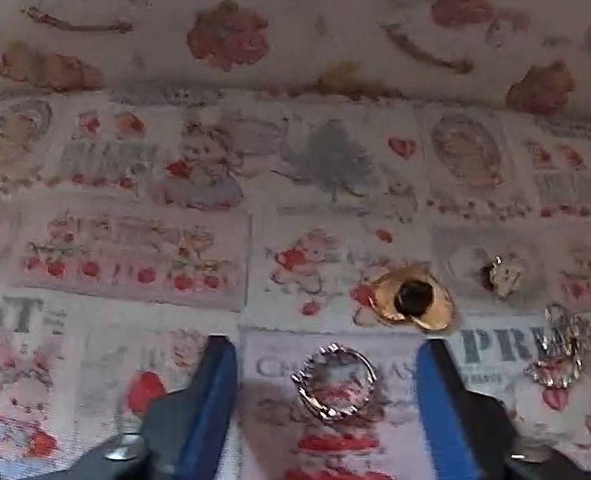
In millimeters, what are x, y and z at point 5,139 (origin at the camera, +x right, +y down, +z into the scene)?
(-112, -37, 172)

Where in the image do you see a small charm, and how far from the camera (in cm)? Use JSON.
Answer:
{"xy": [505, 276], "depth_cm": 15.7}

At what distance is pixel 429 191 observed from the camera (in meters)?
0.174

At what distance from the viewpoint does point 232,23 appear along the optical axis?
169 mm

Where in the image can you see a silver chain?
[557,350]

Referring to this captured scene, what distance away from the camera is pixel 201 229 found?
157 millimetres

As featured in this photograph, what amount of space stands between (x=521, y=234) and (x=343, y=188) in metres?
0.065

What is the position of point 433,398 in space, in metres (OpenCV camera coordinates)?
(0.029, 0.033, 0.102)

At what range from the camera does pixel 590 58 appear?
176 millimetres

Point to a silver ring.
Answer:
(335,381)

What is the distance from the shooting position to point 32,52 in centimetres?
17.1

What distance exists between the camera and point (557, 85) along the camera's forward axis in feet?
0.623

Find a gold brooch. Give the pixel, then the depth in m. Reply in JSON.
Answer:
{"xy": [410, 300], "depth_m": 0.147}

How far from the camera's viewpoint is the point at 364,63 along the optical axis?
7.33 inches

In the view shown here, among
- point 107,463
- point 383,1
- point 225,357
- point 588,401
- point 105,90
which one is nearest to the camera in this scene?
point 107,463

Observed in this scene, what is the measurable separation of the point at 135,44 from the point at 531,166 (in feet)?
0.519

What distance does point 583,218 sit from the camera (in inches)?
6.78

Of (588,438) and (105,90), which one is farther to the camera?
(105,90)

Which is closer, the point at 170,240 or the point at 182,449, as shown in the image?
the point at 182,449

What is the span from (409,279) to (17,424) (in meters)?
0.119

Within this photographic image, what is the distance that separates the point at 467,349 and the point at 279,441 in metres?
0.060
